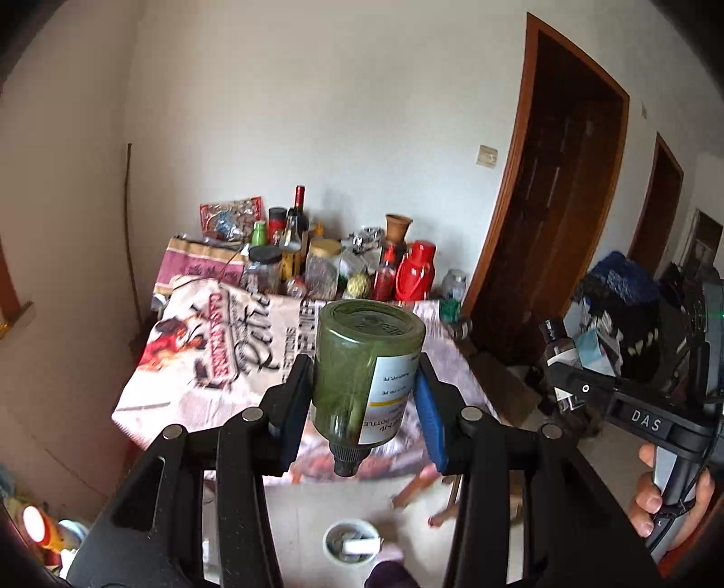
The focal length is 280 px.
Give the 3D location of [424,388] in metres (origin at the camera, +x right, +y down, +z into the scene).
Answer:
(0.022, 0.035, 0.095)

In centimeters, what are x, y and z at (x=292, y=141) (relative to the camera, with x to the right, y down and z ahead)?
(-23.3, -49.9, 80.9)

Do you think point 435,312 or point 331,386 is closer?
point 331,386

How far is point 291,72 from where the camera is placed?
0.675 metres

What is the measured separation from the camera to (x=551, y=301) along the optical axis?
1.529 meters

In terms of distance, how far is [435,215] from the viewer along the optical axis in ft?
3.378

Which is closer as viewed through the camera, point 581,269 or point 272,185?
point 272,185

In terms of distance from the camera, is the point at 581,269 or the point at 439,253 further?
the point at 581,269

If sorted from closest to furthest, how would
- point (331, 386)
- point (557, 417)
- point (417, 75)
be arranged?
point (331, 386) < point (417, 75) < point (557, 417)

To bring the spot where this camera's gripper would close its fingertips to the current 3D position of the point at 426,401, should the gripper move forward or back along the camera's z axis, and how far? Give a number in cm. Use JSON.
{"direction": "back", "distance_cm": 4.1}

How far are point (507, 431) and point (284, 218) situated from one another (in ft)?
2.735

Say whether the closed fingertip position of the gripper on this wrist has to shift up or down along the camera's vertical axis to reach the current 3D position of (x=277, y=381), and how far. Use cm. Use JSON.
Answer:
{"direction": "down", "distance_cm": 14.0}

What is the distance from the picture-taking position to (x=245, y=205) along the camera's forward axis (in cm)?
87.7

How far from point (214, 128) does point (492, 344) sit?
226.1cm

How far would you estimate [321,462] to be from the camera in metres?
0.419

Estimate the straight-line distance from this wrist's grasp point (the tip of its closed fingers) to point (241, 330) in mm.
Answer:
556

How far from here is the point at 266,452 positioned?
0.065 meters

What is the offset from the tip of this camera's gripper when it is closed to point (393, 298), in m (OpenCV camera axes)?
(0.094, -0.015, 0.693)

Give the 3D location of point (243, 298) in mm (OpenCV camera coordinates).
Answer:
(-301, 17, 663)

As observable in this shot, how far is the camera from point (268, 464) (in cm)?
6.3

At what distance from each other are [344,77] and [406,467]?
110.0 centimetres

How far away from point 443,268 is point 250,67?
1.097m

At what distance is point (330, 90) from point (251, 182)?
41.2 cm

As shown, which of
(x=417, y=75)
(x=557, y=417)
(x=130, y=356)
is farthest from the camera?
(x=557, y=417)

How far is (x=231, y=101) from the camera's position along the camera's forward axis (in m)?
0.688

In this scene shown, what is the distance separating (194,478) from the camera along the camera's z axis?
53mm

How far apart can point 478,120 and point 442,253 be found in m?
0.575
